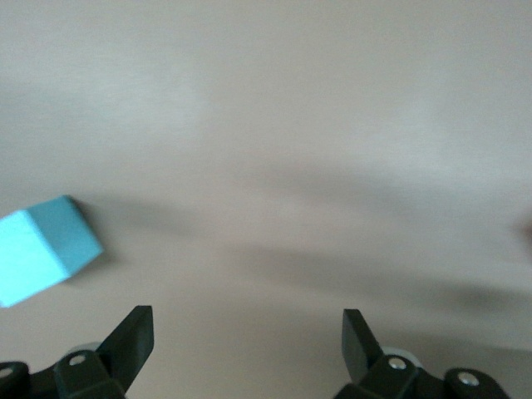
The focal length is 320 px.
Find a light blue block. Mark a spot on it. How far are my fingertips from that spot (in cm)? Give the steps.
Where the fingertips would meet: at (248, 324), depth ~ 16.4 cm
Light blue block: at (41, 253), depth ~ 24.4 cm
Forward = object depth - fingertip depth = 24.4 - 16.4 = 8.0 cm
Right of the fingertips ~ -16.4 cm
Down from the fingertips ~ -2.4 cm
Distance = sqrt(forward**2 + right**2 + down**2) = sqrt(8.0**2 + (-16.4)**2 + (-2.4)**2) = 18.4 cm
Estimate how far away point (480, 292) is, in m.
0.342
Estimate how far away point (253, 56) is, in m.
0.281
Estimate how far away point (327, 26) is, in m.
0.280
